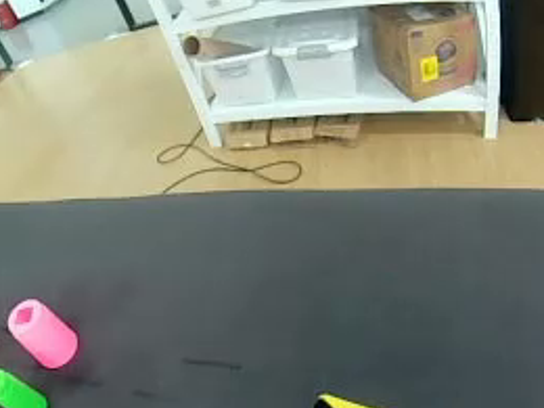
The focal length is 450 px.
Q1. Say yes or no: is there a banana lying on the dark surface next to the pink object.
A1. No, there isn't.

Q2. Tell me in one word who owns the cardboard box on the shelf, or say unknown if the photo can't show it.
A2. Unknown

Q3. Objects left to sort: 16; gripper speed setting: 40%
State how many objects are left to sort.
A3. There are 16 objects left to sort.

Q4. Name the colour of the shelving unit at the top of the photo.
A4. White

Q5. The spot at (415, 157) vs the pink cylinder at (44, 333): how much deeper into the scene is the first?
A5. Approx. 117 centimetres

